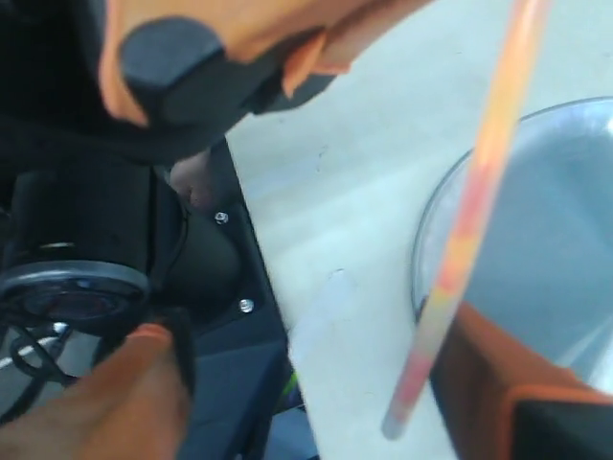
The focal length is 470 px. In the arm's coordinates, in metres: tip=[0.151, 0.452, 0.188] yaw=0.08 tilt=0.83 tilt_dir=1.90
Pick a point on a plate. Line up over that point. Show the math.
Plate: at (565, 260)
Going straight down, the gripper lands at: (384, 399)
Gap right in the picture ≈ 0.118 m
Gap up in the picture ≈ 0.081 m
Picture right, in the arm's axes = (cos(yaw), sin(yaw)) = (cos(0.08), sin(0.08)) = (0.997, 0.080)
Picture up, in the arm's axes = (-sin(yaw), cos(yaw)) = (-0.080, 0.997)
Move = gap right · picture right + gap up · picture up = 0.118 · (0.997, 0.080) + 0.081 · (-0.080, 0.997) = (0.111, 0.090) m
Target = tip + move = (0.151, 0.452) + (0.111, 0.090) = (0.262, 0.542) m
Distance to move = √(0.111² + 0.090²) = 0.143 m
Lined up before moving (within 0.02 m)? 0.143 ≥ 0.02, so no
